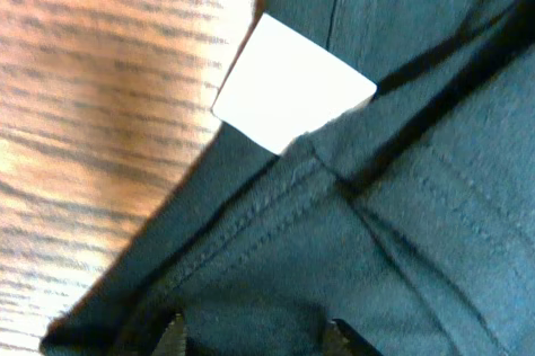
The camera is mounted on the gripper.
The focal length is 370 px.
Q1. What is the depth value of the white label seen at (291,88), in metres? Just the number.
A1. 0.093

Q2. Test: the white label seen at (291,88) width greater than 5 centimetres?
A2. nope

